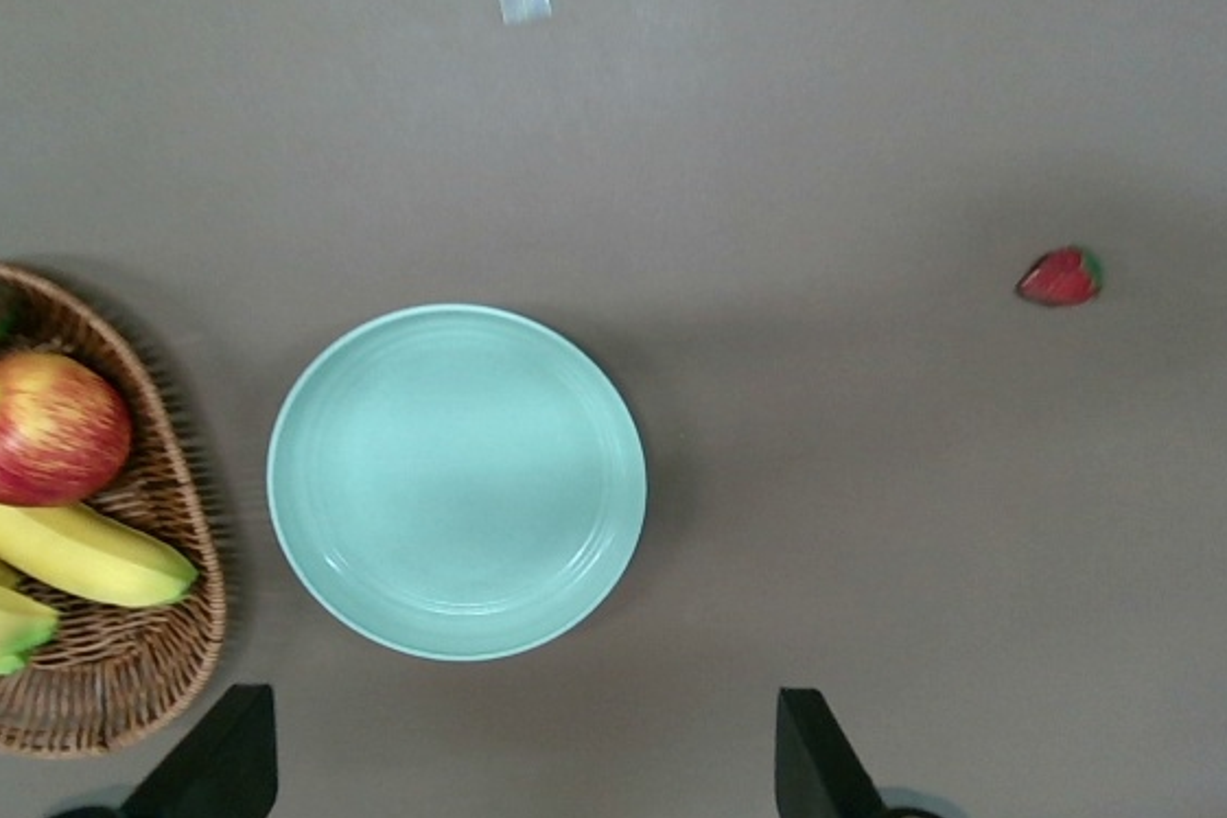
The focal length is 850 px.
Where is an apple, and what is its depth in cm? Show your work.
Pixel: (38, 429)
Edge pixels: (34, 353), (34, 506)
Size in pixels = 506 - 353 = 153 px
Physical size ≈ 7.2 cm
Depth = focal length × physical size / size in pixels = 850 × 7.2 / 153 = 40.0 cm
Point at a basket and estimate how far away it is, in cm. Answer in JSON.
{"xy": [117, 672], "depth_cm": 48.4}
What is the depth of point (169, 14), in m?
0.41
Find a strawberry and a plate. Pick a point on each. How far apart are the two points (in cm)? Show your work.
Strawberry: pixel (1064, 278), depth ≈ 43.7 cm
Plate: pixel (460, 480), depth ≈ 46.6 cm
Gap in the image plane ≈ 33.4 cm
Depth gap = 46.6 - 43.7 = 2.9 cm
Total distance = √(gap in the image plane² + depth gap²) = √(33.4² + 2.9²) = 33.5 cm
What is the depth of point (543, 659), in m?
0.50
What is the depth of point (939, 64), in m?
0.42
